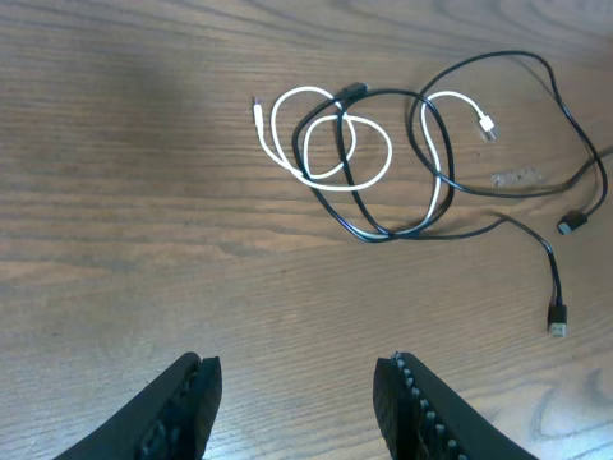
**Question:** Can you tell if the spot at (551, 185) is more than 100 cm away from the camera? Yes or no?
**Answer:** no

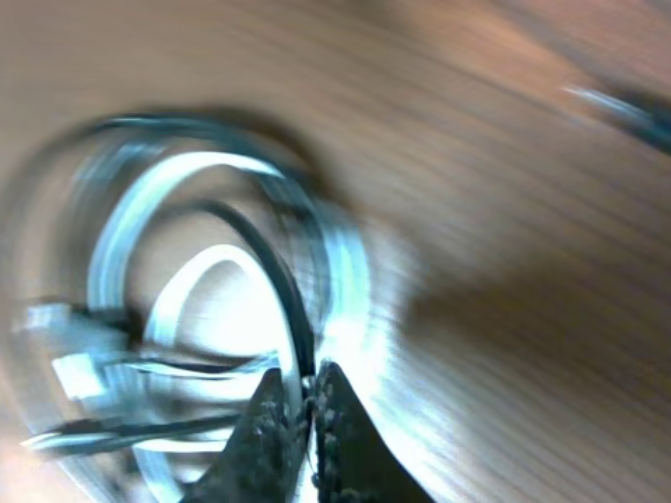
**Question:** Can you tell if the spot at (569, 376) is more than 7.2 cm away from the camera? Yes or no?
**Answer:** yes

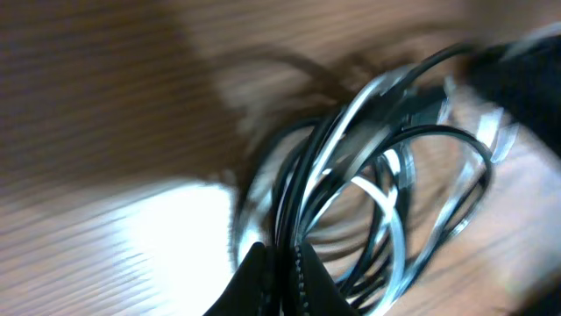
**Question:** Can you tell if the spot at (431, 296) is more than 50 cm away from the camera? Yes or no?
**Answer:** no

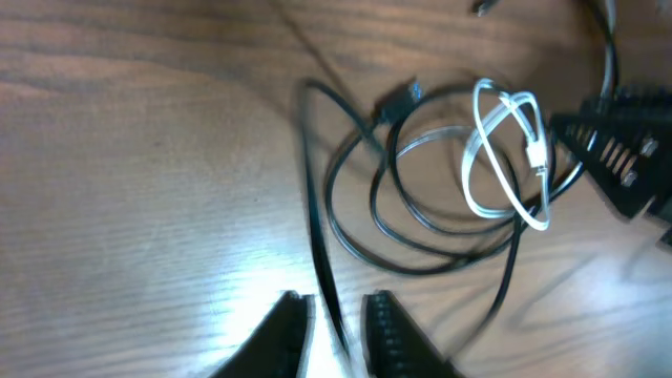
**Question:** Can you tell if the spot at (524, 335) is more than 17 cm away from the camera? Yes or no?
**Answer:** yes

